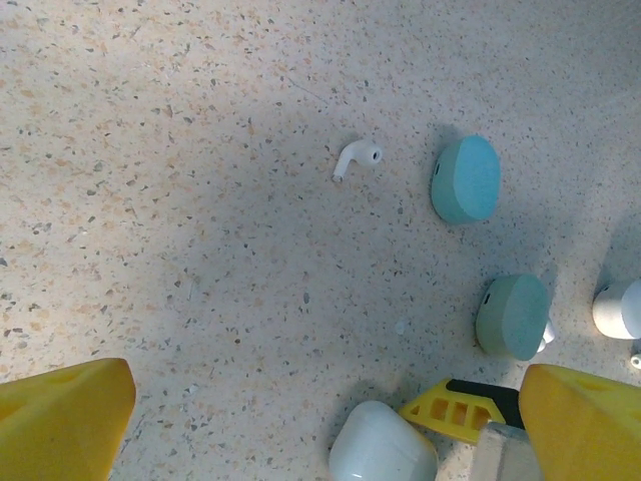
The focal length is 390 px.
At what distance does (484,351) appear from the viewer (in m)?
0.260

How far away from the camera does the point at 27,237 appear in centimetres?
15.0

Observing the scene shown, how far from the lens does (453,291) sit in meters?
0.255

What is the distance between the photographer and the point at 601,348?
328 mm

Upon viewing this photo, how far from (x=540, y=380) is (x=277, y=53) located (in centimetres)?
20.4

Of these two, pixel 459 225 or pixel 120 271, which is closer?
pixel 120 271

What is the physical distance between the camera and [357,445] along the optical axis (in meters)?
0.188

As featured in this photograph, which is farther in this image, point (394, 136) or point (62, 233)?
point (394, 136)

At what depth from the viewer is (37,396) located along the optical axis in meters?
0.069

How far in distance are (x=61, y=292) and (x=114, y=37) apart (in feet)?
0.383

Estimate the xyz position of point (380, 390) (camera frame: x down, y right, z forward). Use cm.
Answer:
(8.3, 3.3, 21.6)

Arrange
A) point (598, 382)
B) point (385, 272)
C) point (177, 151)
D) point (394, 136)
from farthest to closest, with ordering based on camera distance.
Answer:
point (394, 136) → point (385, 272) → point (177, 151) → point (598, 382)

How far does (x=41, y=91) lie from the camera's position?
0.526 feet

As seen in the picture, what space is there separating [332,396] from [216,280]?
0.085m

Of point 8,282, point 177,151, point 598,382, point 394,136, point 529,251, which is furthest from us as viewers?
point 529,251

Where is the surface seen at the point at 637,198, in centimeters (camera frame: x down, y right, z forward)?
(-4.3, 33.3, 40.6)

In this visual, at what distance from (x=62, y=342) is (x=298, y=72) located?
178 mm

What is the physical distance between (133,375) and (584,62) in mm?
484

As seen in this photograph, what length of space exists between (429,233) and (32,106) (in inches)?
8.54

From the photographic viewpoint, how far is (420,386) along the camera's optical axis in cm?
22.9

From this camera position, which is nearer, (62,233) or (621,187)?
(62,233)

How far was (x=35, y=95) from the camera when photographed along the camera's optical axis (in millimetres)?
159

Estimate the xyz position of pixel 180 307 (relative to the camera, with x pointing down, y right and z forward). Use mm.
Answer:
(30, -62, 173)
